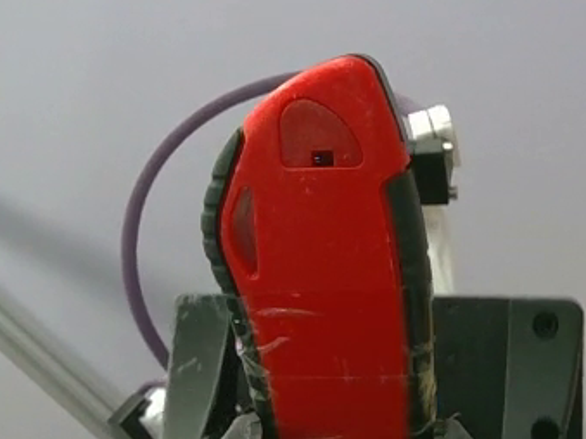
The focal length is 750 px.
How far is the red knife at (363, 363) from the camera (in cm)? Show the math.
Real span ≈ 3.2 cm
Edges: (252, 382), (432, 352)
Apparent span = √((432 − 252)² + (382 − 352)²) = 182 px
Distance = focal length × real span ÷ apparent span = 750 × 3.2 ÷ 182 = 13.2 cm
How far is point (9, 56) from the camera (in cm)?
76.2
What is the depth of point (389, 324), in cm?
12.7
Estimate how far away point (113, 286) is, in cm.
81.3
